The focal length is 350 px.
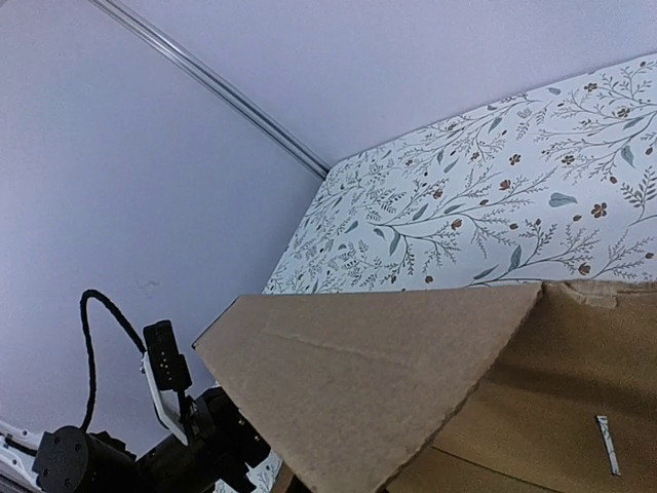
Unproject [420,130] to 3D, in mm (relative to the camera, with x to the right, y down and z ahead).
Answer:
(162, -203, 592)

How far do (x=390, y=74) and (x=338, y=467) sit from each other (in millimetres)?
571

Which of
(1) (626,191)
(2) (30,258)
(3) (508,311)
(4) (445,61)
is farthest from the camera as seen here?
(2) (30,258)

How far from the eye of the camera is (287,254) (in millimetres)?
731

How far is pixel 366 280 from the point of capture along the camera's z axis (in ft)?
1.53

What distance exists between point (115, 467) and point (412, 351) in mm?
245

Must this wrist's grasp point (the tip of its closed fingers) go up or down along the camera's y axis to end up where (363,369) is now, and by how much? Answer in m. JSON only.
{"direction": "up", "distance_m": 0.018}

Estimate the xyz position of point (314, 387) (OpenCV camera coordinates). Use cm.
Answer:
(-0.5, 4.3, 9.9)

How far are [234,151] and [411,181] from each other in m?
0.43

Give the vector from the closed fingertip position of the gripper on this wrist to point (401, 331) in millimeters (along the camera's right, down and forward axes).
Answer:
(20, -27, 5)

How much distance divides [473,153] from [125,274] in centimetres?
65.5

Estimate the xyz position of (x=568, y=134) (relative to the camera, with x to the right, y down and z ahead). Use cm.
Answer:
(26.8, -12.4, 31.8)

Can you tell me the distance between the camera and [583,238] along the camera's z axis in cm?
25.0

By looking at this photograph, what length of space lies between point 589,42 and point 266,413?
49.9cm

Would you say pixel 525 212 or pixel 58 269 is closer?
pixel 525 212

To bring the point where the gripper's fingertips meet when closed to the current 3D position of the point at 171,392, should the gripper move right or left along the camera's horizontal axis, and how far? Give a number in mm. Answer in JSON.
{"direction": "left", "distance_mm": 131}

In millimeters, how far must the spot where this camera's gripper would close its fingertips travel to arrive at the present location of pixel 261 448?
207

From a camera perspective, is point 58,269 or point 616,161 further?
point 58,269

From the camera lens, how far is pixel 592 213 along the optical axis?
9.97 inches

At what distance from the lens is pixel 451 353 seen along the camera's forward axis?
0.251 ft

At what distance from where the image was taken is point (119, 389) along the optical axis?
0.58 meters

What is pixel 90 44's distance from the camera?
0.57 meters

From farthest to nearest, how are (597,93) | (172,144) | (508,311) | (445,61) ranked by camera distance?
1. (172,144)
2. (445,61)
3. (597,93)
4. (508,311)

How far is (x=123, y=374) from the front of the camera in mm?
595

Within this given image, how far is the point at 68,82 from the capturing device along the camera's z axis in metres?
0.54

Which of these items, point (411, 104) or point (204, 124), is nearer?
point (411, 104)

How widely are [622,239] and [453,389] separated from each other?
0.866 feet
